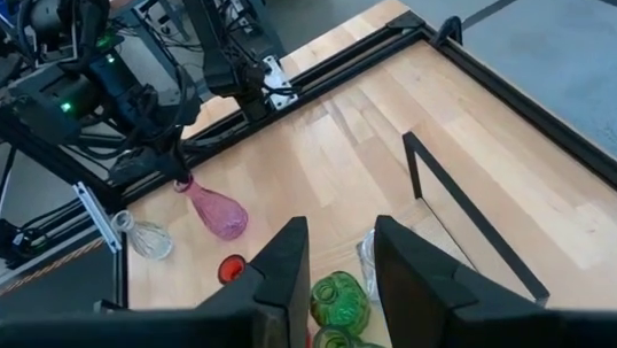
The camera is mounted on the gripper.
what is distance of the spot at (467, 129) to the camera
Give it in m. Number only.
0.598
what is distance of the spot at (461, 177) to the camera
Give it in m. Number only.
0.552
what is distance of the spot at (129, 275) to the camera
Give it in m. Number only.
0.666
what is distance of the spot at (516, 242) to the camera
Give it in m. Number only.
0.472
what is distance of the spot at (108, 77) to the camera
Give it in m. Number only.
0.426
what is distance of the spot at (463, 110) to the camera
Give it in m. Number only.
0.622
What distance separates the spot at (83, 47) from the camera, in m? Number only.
0.387
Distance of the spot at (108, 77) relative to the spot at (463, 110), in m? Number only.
0.530
